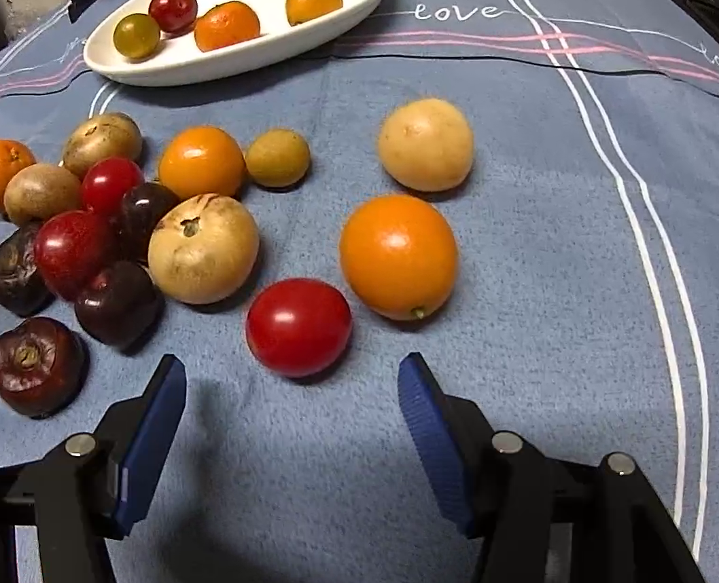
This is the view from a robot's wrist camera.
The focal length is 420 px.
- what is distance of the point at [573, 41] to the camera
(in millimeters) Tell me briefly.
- The estimated depth of the point at [573, 41] from the camera is 216 millimeters.
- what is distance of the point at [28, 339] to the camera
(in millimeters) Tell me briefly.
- The estimated depth of the point at [28, 339] from the camera is 123 millimeters.
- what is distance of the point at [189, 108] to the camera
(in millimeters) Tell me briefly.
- The estimated depth of the point at [189, 108] from the camera is 218 millimeters.
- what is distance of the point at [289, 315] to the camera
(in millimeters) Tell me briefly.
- The estimated depth of the point at [289, 315] from the camera is 115 millimeters.
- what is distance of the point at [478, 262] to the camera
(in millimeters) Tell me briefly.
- The estimated depth of the point at [478, 262] from the camera is 148 millimeters.
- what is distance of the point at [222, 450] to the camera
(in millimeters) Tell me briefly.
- The estimated depth of the point at [222, 450] from the camera is 118 millimeters.
